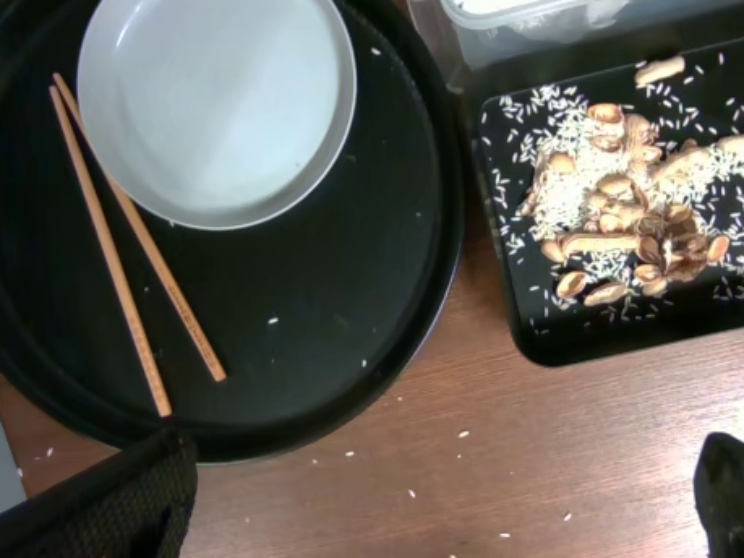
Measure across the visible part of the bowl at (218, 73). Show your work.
Actual span ~ 18.4 cm
Edges: (80, 102), (354, 102)
Span in the image = 354 - 80 = 274 px
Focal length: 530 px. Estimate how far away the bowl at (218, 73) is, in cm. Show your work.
Depth = focal length * actual span / span in the image = 530 * 18.4 / 274 = 35.6 cm
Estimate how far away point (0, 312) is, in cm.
37.2
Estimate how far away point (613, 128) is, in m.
0.346
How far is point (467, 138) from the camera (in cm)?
35.4
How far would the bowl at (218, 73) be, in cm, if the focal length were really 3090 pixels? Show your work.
Depth = focal length * actual span / span in the image = 3090 * 18.4 / 274 = 207.5 cm
